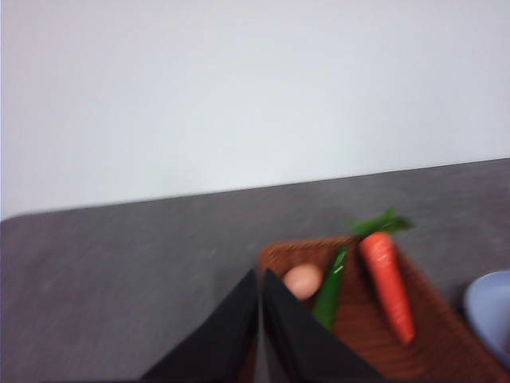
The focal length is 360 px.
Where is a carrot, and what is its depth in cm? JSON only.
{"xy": [388, 283], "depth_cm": 46.3}
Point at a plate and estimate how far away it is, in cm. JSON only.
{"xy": [490, 312], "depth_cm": 47.6}
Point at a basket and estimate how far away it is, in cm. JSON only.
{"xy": [430, 351], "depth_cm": 40.6}
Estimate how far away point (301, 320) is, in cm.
8.7
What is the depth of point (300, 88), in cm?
73.4
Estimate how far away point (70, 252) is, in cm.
61.4
